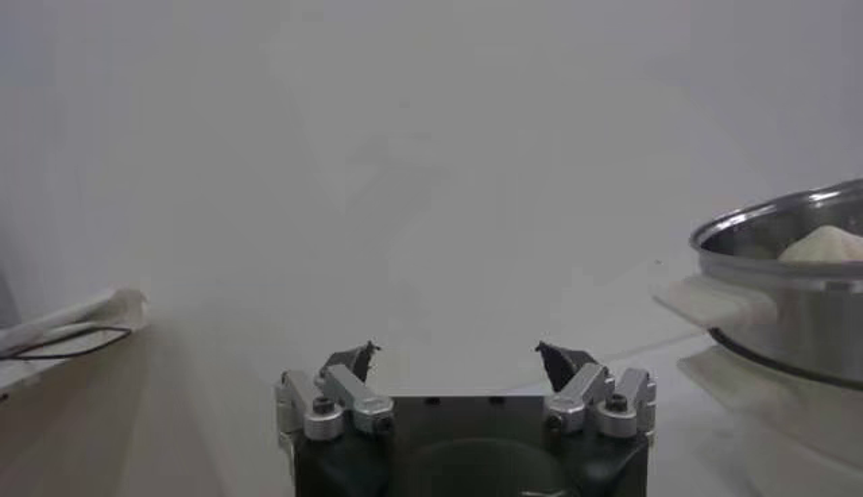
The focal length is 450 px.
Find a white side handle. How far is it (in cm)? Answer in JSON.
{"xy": [715, 304], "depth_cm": 29.5}
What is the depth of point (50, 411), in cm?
67.4
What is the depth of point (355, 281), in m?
0.66
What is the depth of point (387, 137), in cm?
62.8
